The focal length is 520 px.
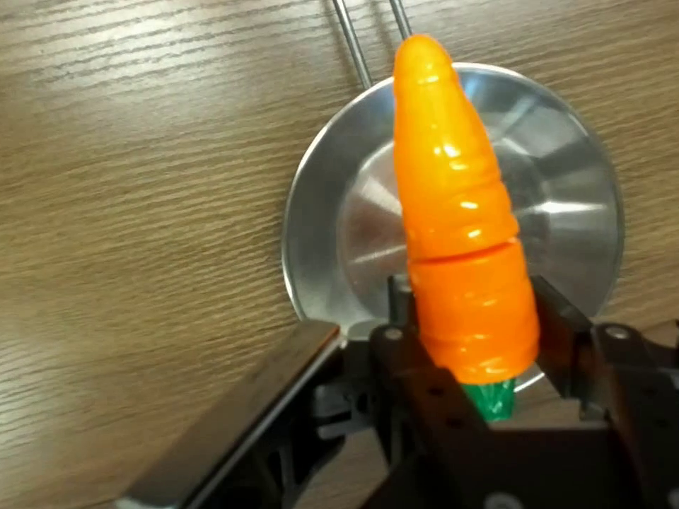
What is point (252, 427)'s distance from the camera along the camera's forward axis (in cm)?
9.5

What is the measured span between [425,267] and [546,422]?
0.154 metres

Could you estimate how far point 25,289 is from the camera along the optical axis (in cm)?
23.7

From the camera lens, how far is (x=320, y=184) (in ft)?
0.707

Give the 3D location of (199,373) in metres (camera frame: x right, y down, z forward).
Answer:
(-0.064, 0.055, 0.244)

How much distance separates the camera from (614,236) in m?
0.215

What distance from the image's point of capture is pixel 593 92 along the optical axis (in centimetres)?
22.4

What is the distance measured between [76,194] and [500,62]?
0.623 ft

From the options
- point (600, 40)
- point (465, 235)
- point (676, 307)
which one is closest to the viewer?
point (465, 235)

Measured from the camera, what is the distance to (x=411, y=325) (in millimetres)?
136

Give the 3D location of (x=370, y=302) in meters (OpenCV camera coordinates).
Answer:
(0.014, 0.022, 0.234)

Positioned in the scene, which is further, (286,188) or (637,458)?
(286,188)

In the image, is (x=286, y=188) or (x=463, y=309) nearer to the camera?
(x=463, y=309)

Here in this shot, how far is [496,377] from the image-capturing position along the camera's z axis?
0.137 m

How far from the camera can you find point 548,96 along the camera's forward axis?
0.202m

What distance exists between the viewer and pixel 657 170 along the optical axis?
0.756ft

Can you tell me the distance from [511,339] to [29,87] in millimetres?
211

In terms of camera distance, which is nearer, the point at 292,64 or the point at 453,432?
the point at 453,432

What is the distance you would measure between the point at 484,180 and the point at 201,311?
14.9cm

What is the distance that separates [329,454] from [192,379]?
140mm

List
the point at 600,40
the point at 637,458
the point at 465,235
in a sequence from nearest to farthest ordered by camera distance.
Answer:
the point at 637,458
the point at 465,235
the point at 600,40

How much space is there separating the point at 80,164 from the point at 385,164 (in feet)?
0.419

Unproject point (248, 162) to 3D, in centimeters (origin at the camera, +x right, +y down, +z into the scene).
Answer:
(-3.9, -4.0, 22.8)
